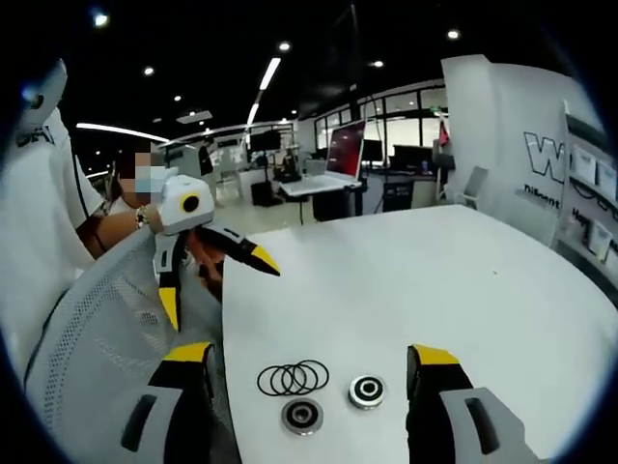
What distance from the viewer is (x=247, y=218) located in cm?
302.2

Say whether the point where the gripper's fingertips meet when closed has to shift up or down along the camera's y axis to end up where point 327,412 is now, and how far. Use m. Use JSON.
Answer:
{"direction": "down", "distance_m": 0.115}

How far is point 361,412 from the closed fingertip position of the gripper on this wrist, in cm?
13.1

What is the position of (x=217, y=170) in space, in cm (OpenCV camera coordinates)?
(-223.0, -180.1, 425.2)

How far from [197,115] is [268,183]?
8.363 feet

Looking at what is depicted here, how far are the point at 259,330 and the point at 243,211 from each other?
3396mm

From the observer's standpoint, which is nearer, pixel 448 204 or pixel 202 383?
pixel 202 383

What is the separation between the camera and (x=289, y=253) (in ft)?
1.604

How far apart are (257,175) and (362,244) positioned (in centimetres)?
333.3

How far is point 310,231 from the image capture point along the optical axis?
0.609 meters

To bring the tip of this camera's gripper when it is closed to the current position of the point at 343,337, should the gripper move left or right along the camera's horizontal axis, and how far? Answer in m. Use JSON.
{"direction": "right", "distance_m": 0.040}

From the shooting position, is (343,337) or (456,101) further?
(456,101)

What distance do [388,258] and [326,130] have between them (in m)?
4.942

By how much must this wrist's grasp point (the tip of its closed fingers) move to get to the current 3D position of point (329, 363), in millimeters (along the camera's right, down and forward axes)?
(18, 85, 100)

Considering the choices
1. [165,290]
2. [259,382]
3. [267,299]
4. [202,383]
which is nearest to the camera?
[202,383]

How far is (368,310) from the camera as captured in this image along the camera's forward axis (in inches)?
12.08

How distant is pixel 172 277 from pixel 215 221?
0.102 m

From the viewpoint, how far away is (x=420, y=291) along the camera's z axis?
33.5 cm

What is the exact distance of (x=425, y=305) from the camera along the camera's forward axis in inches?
11.82

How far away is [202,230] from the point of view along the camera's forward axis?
0.250m

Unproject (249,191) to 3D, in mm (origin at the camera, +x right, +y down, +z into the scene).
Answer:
(-1122, -986, 3483)

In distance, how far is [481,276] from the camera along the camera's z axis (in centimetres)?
34.7

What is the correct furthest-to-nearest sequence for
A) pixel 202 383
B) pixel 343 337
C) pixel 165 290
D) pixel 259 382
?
pixel 343 337 → pixel 259 382 → pixel 165 290 → pixel 202 383

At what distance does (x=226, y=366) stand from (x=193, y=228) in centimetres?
18.9

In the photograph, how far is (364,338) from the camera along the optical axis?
258mm

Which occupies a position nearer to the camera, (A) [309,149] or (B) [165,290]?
(B) [165,290]

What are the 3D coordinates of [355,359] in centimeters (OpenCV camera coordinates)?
(5.6, 14.3, 22.9)
